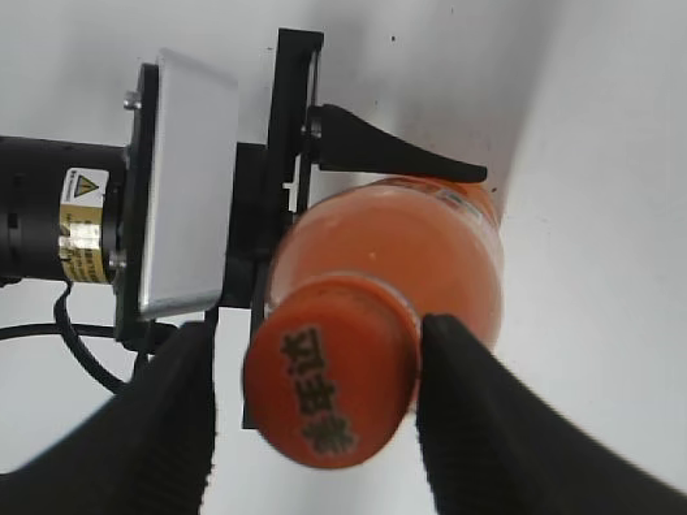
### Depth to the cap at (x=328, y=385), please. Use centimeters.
10.4 cm, roughly.

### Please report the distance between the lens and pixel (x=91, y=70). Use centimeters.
Depth: 36.6 cm.

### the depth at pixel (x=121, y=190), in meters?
0.229 m, roughly.

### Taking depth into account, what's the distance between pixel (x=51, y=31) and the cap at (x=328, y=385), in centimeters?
It's about 34.9 cm.

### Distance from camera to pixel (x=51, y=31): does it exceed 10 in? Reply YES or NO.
YES

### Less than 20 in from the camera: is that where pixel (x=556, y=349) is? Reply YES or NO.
YES

